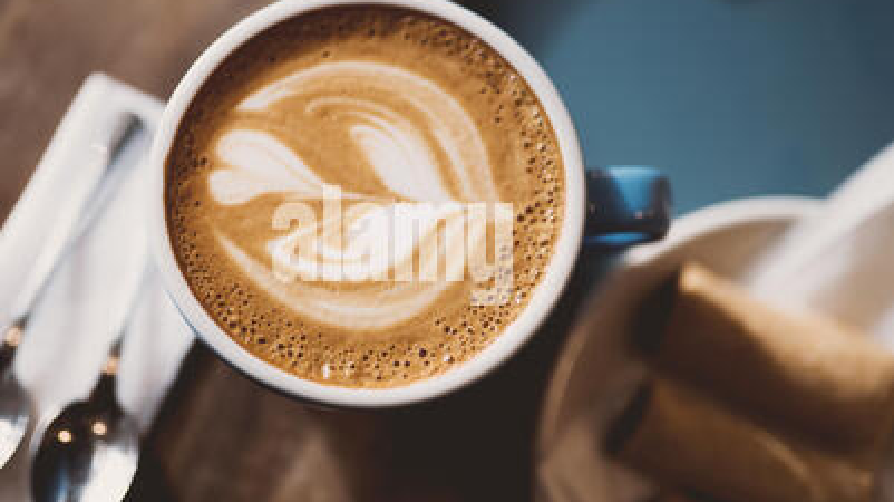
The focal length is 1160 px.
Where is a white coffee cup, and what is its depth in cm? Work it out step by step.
Position in the image: (415, 387)
Endpoints: (152, 177), (585, 221)
Apparent size = √((585 − 152)² + (221 − 177)²) = 435 px
Real size ≈ 9.7 cm
Distance from the camera = focal length × real size ÷ apparent size = 1160 × 9.7 ÷ 435 = 25.9 cm
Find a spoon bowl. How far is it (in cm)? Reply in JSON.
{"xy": [85, 462], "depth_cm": 30.2}
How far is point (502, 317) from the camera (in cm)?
26.1
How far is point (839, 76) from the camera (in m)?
0.361
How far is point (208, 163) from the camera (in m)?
0.260
